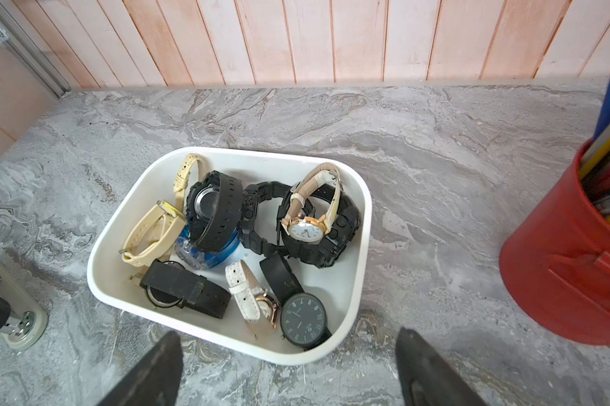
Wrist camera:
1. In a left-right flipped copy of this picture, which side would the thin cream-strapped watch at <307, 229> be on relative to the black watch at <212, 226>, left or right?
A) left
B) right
A
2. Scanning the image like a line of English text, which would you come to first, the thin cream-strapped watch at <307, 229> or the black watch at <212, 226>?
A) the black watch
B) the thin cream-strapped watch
A
